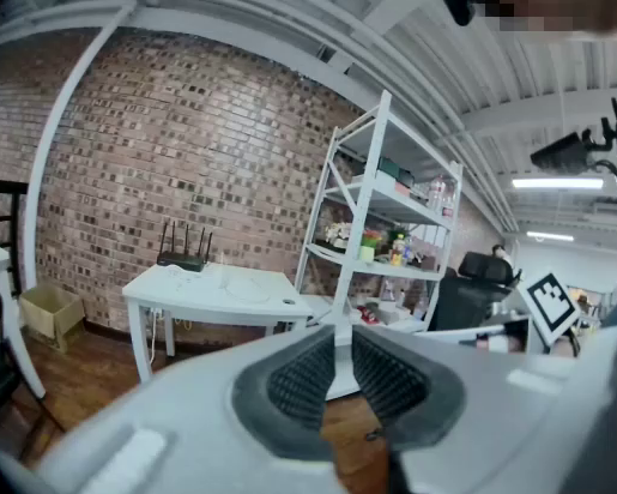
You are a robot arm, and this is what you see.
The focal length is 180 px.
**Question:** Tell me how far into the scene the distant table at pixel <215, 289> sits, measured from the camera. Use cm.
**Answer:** Around 81 cm.

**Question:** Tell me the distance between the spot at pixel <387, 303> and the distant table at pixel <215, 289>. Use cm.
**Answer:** Around 134 cm.

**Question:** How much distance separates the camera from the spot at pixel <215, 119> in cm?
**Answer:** Around 100 cm.

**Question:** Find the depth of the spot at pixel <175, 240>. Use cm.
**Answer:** Around 107 cm.

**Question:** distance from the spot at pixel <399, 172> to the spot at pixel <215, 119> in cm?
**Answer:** Around 124 cm.

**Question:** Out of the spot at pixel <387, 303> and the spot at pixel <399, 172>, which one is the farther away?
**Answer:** The spot at pixel <387, 303>.

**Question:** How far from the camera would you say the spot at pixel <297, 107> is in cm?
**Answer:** Around 117 cm.

